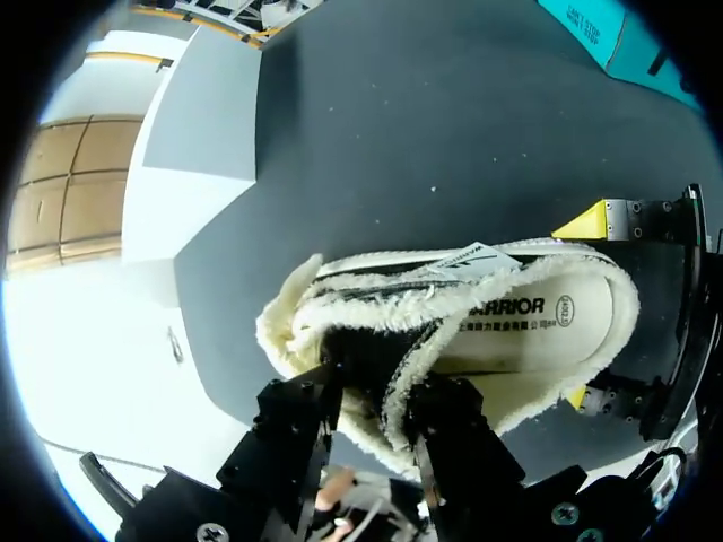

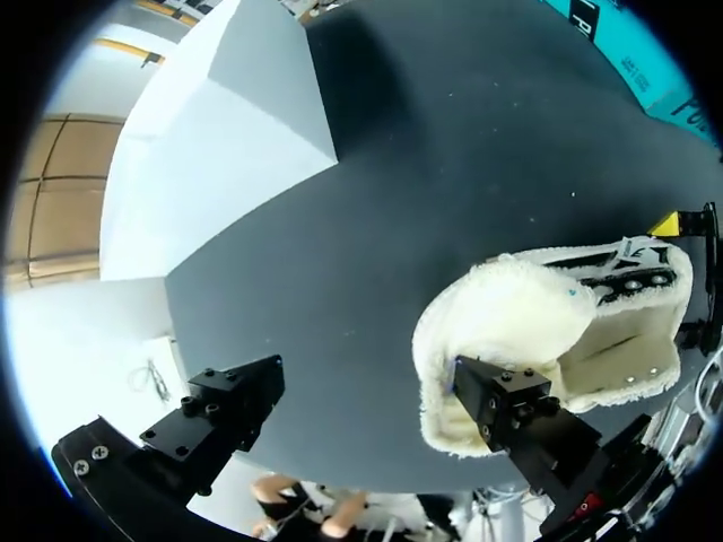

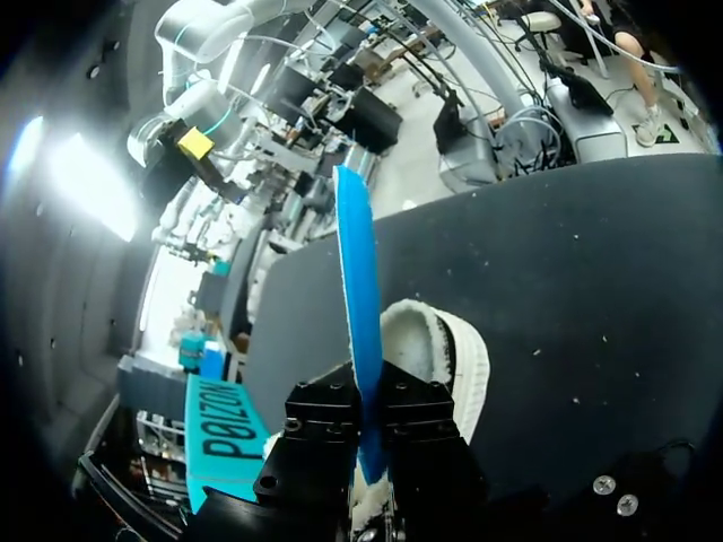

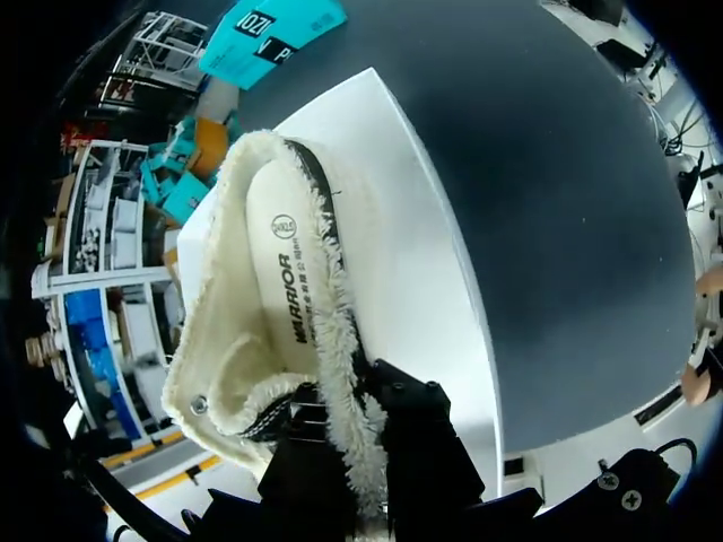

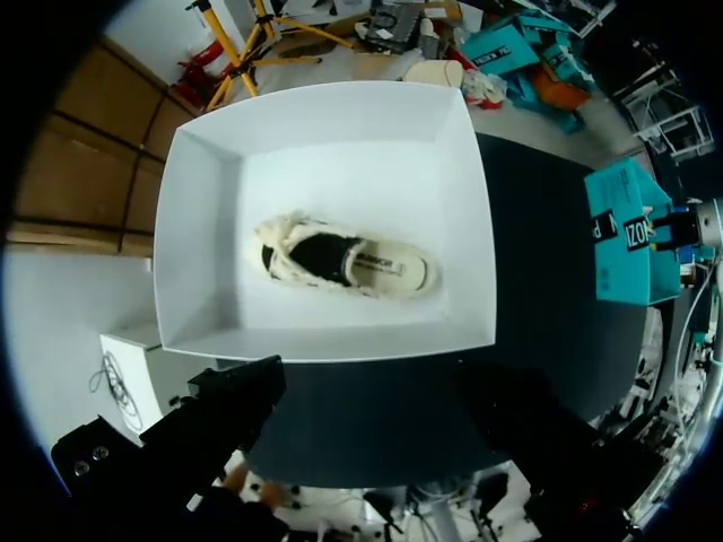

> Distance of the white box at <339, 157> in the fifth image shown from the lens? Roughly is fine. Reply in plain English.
The distance from the camera to the white box at <339, 157> in the fifth image shown comes out to 34 centimeters.
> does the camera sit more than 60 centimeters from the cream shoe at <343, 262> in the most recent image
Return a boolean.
False
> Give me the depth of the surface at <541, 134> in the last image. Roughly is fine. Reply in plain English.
In camera coordinates, the surface at <541, 134> in the last image has a depth of 111 centimeters.
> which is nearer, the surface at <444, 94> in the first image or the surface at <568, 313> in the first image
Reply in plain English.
Out of the surface at <444, 94> in the first image and the surface at <568, 313> in the first image, closest to the camera is the surface at <568, 313> in the first image.
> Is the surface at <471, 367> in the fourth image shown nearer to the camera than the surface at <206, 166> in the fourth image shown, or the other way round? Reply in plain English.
Checking the surface at <206, 166> in the fourth image shown against the surface at <471, 367> in the fourth image shown, the one with less depth is the surface at <471, 367> in the fourth image shown.
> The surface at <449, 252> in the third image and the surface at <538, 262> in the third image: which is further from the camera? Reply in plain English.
Of the two, the surface at <449, 252> in the third image and the surface at <538, 262> in the third image, the farther is the surface at <449, 252> in the third image.
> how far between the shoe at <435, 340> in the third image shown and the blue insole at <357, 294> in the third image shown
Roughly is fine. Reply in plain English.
The blue insole at <357, 294> in the third image shown lies at a distance from the shoe at <435, 340> in the third image shown of about 6 centimeters.
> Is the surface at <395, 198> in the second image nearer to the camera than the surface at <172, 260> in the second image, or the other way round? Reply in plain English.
Of the surface at <395, 198> in the second image and the surface at <172, 260> in the second image, the one nearer the lens is the surface at <395, 198> in the second image.
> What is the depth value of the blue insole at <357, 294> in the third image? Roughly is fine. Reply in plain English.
The blue insole at <357, 294> in the third image has a depth from the camera of 8 centimeters.
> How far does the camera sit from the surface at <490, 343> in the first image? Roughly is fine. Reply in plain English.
From where the picture was taken, the surface at <490, 343> in the first image is about 12 centimeters away.
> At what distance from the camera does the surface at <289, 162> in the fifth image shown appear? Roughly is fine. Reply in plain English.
The camera is separated from the surface at <289, 162> in the fifth image shown by 34 centimeters.
